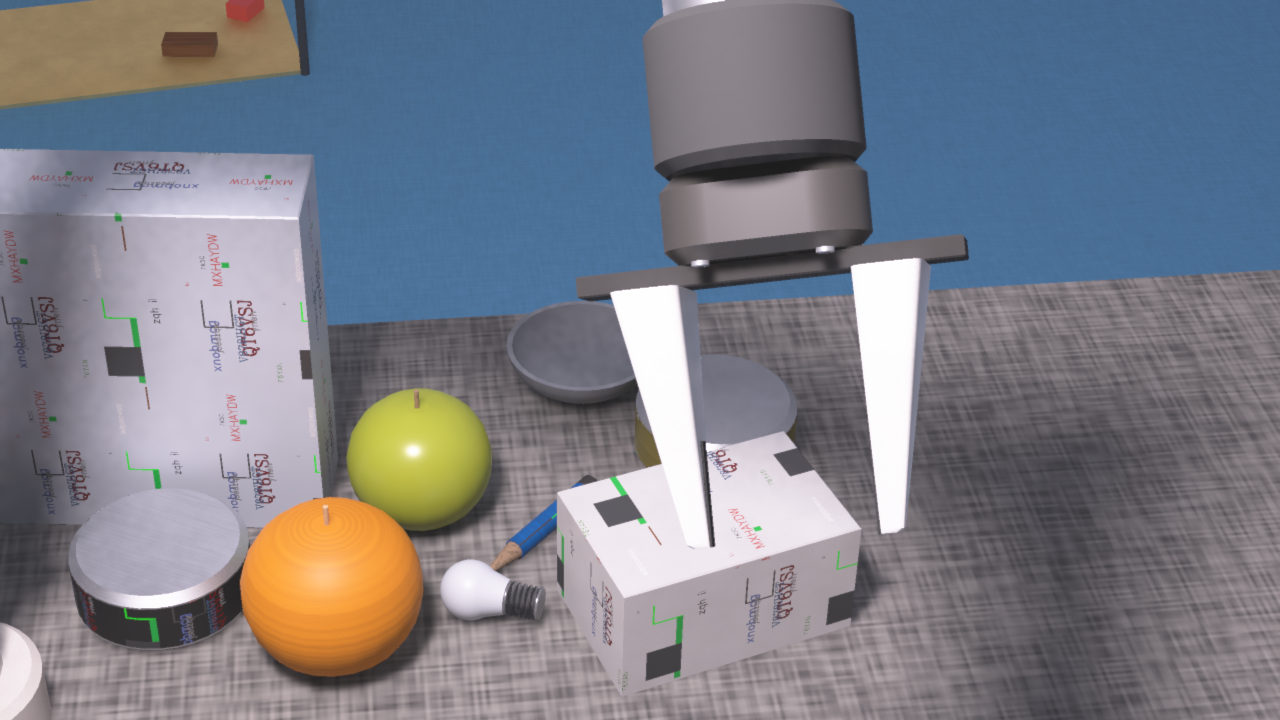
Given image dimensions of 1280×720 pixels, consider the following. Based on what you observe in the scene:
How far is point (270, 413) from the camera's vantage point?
101.7 cm

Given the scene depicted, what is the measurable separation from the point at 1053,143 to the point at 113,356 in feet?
6.210

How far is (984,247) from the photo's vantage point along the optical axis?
2499mm

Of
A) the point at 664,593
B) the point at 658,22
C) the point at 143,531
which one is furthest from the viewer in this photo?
the point at 143,531

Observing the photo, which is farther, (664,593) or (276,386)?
(276,386)

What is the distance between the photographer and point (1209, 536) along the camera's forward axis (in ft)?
3.523

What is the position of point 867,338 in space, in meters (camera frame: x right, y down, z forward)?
(0.060, -0.006, 0.553)

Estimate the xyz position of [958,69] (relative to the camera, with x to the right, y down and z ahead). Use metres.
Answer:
(0.433, -0.395, 2.848)

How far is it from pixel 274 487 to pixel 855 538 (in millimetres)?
291

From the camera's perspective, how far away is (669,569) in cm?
95.0

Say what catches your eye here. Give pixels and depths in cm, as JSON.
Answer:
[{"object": "bulb", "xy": [488, 593], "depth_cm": 99.5}, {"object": "bowl", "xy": [572, 352], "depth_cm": 118.0}]

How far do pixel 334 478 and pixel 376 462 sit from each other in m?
0.076

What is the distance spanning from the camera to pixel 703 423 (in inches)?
22.82

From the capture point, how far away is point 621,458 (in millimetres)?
1113

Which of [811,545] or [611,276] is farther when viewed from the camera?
[811,545]

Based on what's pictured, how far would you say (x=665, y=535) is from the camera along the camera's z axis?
38.11 inches

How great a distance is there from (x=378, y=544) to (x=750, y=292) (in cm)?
149.3

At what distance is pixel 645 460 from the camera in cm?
109.8
